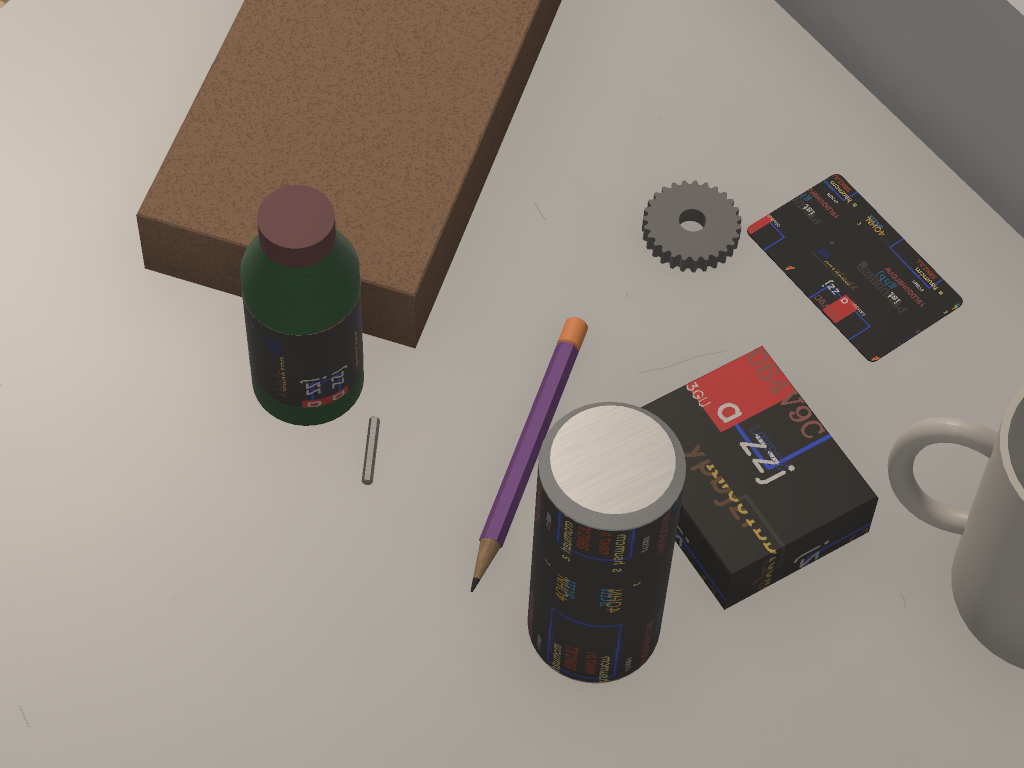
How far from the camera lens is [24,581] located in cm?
106.3

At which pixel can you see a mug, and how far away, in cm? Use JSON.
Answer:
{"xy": [982, 528], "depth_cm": 101.6}

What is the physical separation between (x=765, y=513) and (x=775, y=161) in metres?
0.200

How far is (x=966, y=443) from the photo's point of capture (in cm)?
100.3

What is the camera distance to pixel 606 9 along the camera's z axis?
48.33 inches

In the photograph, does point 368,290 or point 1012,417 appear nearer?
point 1012,417

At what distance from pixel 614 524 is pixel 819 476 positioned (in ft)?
0.516

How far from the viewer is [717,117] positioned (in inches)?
47.08

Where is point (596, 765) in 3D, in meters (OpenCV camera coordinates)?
(0.033, 0.148, 1.027)

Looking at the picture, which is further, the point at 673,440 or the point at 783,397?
the point at 783,397

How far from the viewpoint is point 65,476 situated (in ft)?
3.573

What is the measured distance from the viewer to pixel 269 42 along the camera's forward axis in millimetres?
1159

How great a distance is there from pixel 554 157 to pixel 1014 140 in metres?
0.202

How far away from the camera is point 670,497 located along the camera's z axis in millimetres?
940

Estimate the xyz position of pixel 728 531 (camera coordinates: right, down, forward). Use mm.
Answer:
(86, 59, 1049)

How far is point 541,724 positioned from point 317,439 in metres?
0.158

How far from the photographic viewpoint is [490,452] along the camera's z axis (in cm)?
110.0

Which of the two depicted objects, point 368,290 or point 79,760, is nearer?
point 79,760
